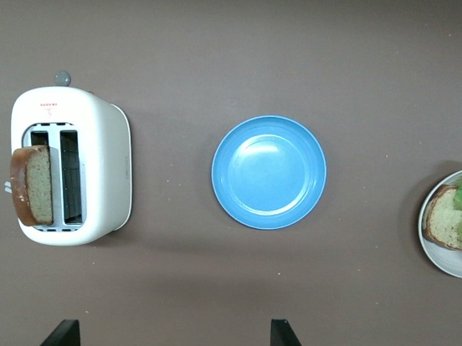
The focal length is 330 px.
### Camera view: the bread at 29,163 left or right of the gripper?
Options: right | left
left

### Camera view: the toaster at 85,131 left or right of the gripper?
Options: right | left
left

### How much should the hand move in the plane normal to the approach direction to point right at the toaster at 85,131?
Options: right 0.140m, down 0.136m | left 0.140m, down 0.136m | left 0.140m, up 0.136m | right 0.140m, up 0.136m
left 0.140m, up 0.136m

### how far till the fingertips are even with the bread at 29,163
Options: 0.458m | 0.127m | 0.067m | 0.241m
0.241m

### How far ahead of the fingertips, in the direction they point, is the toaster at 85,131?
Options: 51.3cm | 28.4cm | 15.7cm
28.4cm

